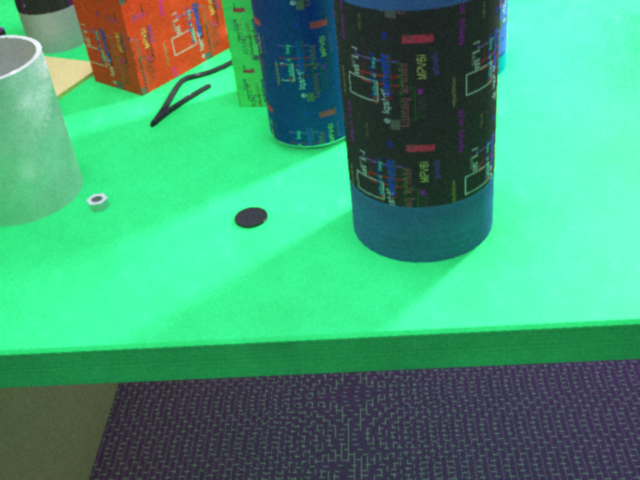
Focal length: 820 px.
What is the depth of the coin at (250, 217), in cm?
54.7
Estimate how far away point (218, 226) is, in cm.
53.7
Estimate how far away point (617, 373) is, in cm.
129.5
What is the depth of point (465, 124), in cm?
43.7
